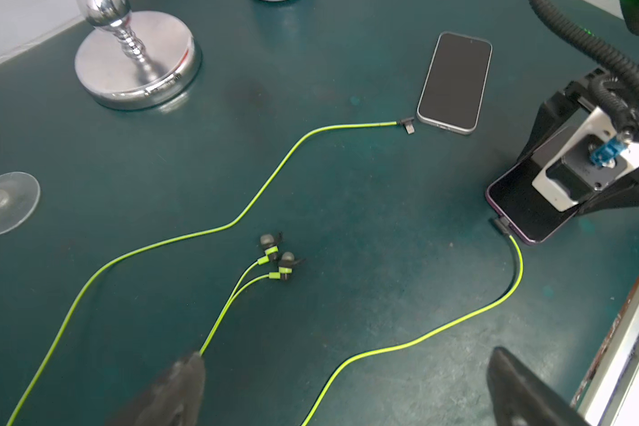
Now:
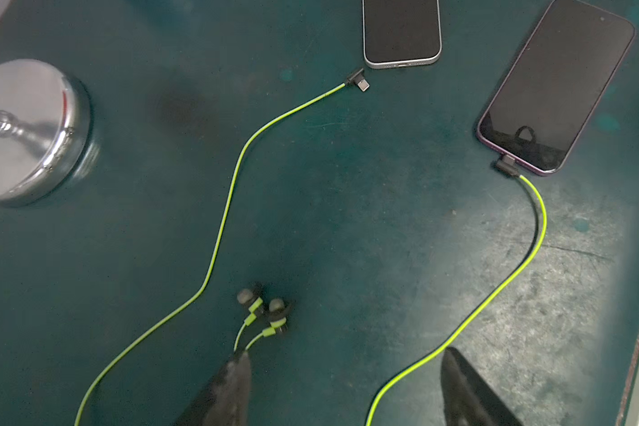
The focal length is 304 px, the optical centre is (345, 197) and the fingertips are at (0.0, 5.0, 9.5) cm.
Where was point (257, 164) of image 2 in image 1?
[310, 151]
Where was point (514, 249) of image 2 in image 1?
[490, 291]
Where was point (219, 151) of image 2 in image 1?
[284, 131]
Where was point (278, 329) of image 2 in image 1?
[283, 275]
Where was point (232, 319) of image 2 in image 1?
[246, 257]
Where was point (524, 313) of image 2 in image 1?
[485, 342]
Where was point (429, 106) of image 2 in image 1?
[454, 163]
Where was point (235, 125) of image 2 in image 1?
[303, 118]
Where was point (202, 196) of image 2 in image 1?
[258, 157]
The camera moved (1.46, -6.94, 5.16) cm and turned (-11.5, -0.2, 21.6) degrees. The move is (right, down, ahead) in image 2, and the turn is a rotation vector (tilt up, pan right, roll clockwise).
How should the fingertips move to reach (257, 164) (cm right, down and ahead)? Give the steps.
Match in image 1: (310, 151)
Lens distortion: small
With the camera's turn undone = (310, 151) rotated by (11.5, 0.2, -21.6) degrees = (283, 104)
Shift in y = 104 - 164 = -60 px
Pixels from centre = 104 - 197 = -93 px
Depth = (focal length × move down - pixels from centre × move ahead) / shift = (304 × (-6.94) - (-93) × 5.16) / (-60) = (-2109.76 - (-479.88)) / (-60) = -1629.88 / (-60) = 27.2 cm
Right of the camera ≈ -7.8 cm
Down from the camera ≈ -2.8 cm
From the fingertips = (right, down, depth) - fingertips = (-7.8, -2.8, 27.2) - (0.0, 5.0, 9.5) = (-7.8, -7.8, 17.7) cm
Between the fingers? no
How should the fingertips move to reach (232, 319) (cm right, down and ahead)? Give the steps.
Match in image 1: (246, 257)
Lens distortion: small
With the camera's turn undone = (246, 257) rotated by (11.5, 0.2, -21.6) degrees = (267, 227)
Shift in y = 227 - 319 = -92 px
Pixels from centre = 227 - 197 = 30 px
Depth = (focal length × move down - pixels from centre × move ahead) / shift = (304 × (-6.94) - 30 × 5.16) / (-92) = (-2109.76 - 154.8) / (-92) = -2264.56 / (-92) = 24.6 cm
Right of the camera ≈ -9.1 cm
Down from the camera ≈ 9.3 cm
From the fingertips = (right, down, depth) - fingertips = (-9.1, 9.3, 24.6) - (0.0, 5.0, 9.5) = (-9.1, 4.3, 15.1) cm
Between the fingers? no
